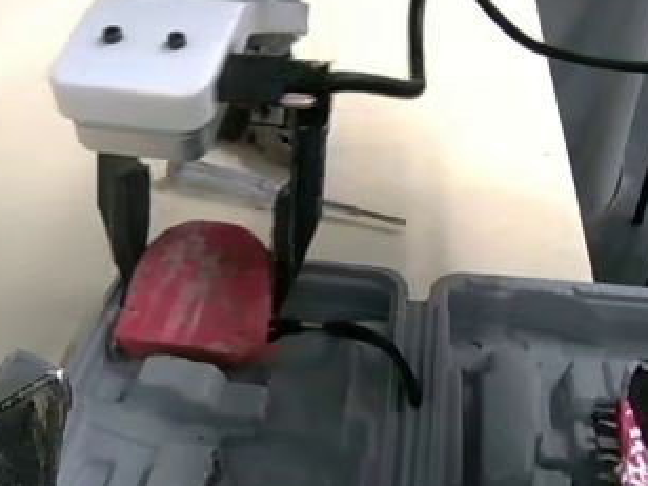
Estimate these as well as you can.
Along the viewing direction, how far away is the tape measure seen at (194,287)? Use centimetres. 32 cm.
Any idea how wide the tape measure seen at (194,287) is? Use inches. 2 in.
